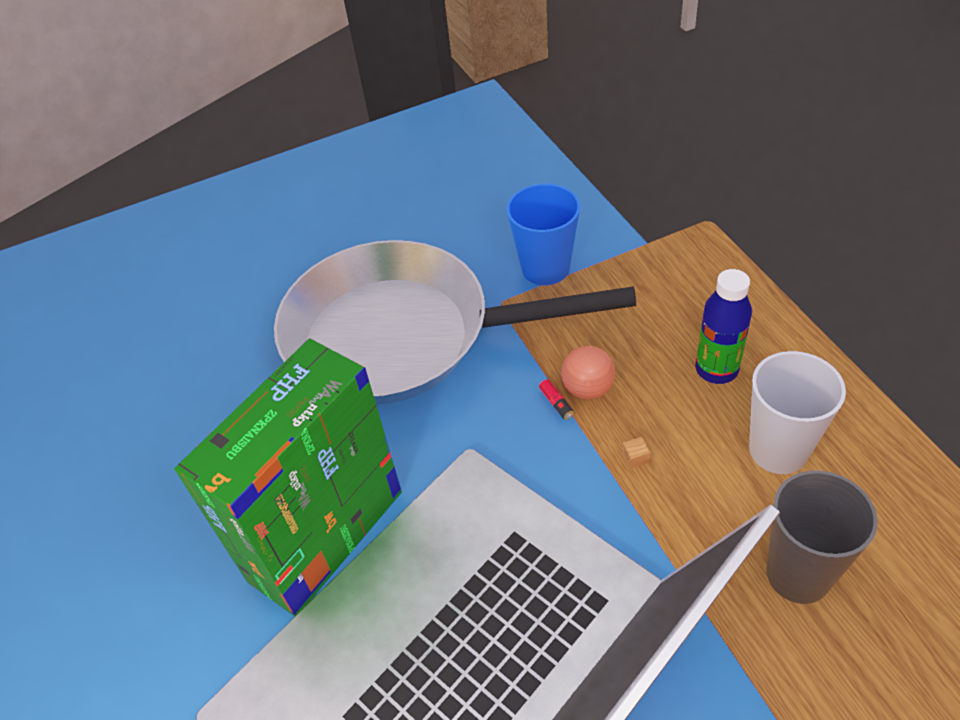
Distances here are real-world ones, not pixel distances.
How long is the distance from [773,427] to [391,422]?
0.39 meters

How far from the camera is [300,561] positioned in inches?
30.58

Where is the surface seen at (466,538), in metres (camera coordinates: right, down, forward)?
(-0.013, 0.170, 0.836)

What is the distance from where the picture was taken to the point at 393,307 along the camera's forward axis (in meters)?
1.05

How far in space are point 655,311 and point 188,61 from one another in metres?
2.35

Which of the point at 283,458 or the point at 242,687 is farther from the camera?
the point at 242,687

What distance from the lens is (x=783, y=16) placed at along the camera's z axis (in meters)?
3.02

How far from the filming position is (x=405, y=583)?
812mm

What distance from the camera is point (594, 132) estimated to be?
2.69 metres

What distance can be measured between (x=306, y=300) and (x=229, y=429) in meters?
0.36

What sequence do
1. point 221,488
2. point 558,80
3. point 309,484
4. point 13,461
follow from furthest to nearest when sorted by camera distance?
point 558,80, point 13,461, point 309,484, point 221,488

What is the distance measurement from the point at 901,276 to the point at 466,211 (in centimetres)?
150.1

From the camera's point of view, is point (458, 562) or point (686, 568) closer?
point (686, 568)

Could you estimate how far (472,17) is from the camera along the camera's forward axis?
274.4 cm

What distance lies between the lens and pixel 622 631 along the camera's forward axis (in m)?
0.75

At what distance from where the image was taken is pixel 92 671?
2.610ft

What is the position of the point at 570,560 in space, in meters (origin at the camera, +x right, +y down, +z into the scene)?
(0.084, 0.186, 0.812)
